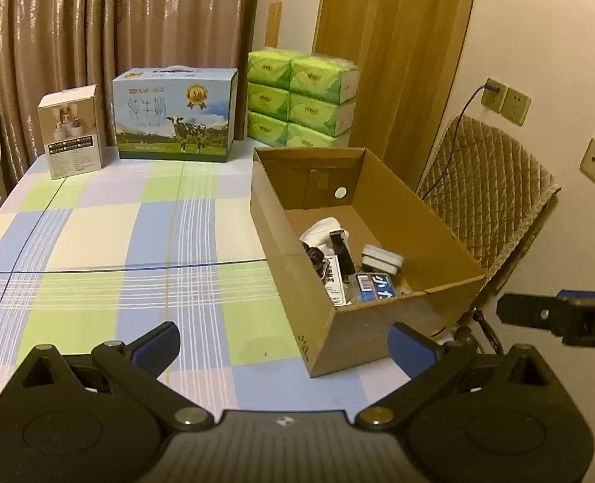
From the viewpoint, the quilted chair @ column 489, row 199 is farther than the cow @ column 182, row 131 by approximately 10 cm.
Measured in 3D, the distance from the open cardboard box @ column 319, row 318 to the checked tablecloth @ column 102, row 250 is 37 cm.
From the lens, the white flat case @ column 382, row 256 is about 45 cm away.
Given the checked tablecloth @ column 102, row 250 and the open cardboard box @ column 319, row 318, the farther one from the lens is the checked tablecloth.
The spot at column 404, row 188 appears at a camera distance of 47 cm.
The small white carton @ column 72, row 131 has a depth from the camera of 53 cm.
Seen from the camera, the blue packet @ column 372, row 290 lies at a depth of 39 cm.
